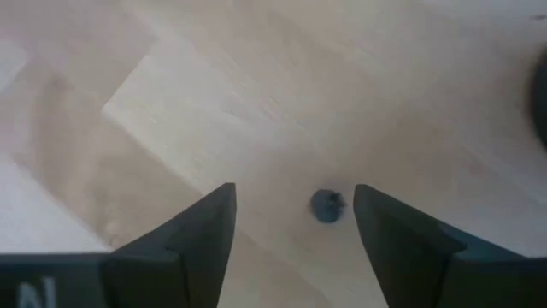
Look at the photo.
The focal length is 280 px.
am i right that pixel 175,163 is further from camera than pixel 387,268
yes
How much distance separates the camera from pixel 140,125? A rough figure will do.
139 mm
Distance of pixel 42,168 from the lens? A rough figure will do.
141 mm
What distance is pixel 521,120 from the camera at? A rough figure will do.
127 mm
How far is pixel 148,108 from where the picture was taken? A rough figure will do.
140 mm
